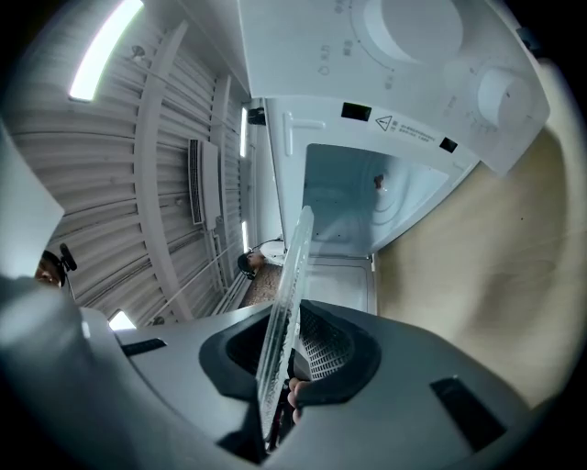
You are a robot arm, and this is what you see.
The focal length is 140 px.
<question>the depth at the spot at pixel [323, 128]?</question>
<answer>9.5 cm</answer>
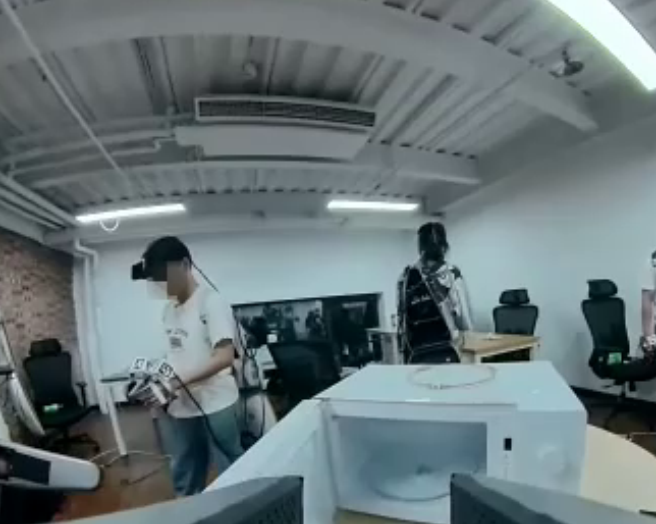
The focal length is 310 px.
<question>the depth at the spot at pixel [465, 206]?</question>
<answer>409.2 cm</answer>
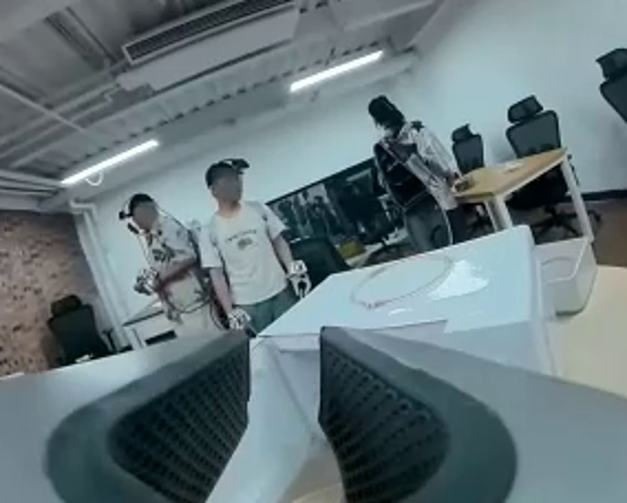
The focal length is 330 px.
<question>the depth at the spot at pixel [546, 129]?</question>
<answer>237.6 cm</answer>
